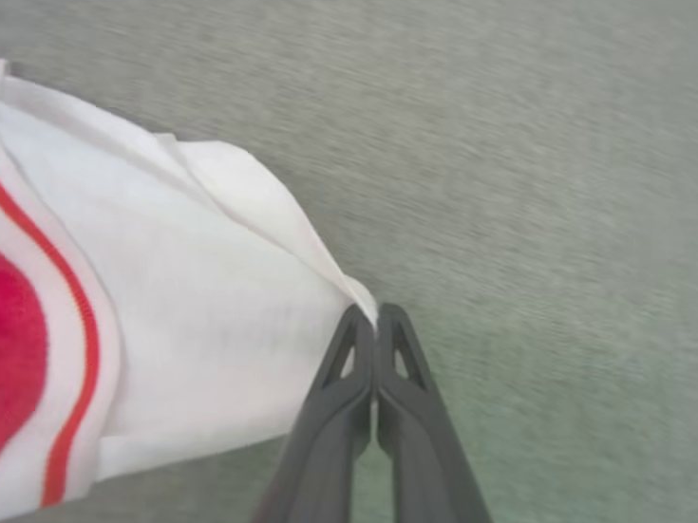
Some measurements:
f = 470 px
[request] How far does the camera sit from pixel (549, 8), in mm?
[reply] 180 mm
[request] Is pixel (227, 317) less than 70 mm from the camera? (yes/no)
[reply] No
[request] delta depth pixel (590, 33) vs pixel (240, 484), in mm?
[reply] 55 mm
